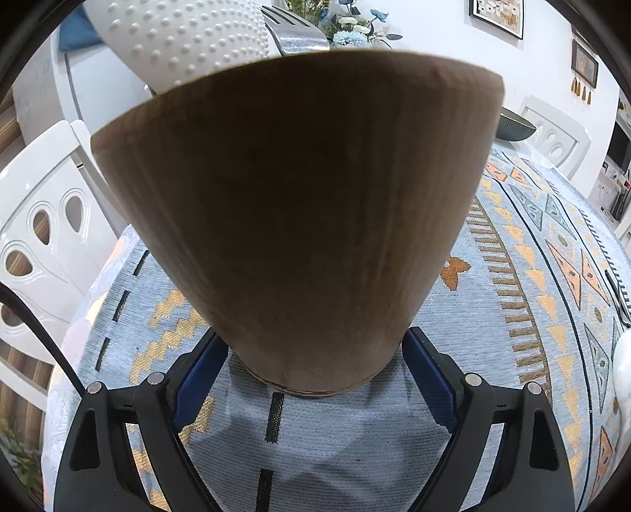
Operator: How far does the surface at [392, 368] lie from the point of view of this shot? I need it in cm.
Robot: 11.8
Operator: how far the surface at [291, 440] from the surface at [443, 345]
I need it in cm.
Robot: 9.7
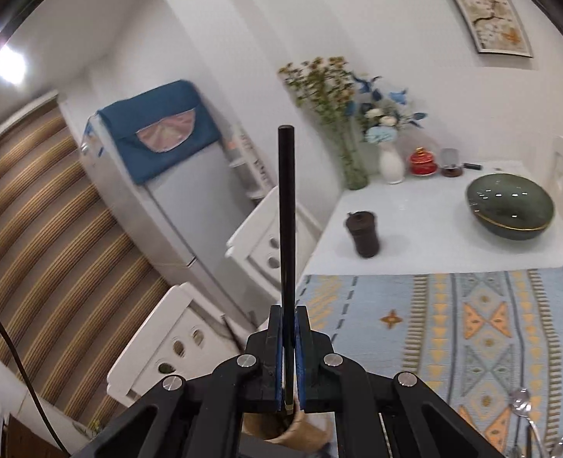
Operator: How far does the surface at [306, 96] lie from the point of view of this shot? I need it in cm.
Robot: 75.7
Operator: how far the surface at [192, 109] from the surface at [78, 263]
I need it in cm.
Robot: 114.5
